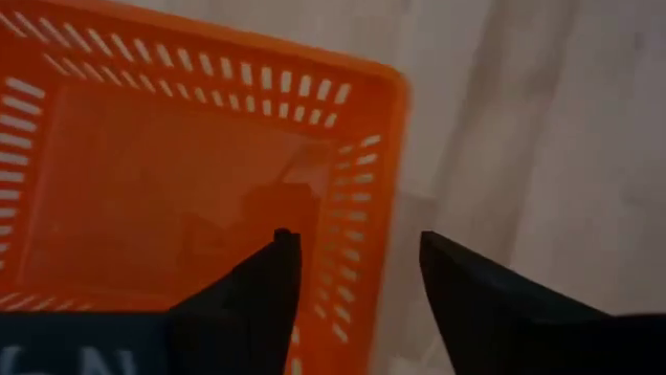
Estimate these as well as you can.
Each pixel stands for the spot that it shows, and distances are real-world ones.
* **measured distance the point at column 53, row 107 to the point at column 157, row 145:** 45 mm
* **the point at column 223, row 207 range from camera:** 156 mm
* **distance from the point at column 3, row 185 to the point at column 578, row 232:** 276 mm
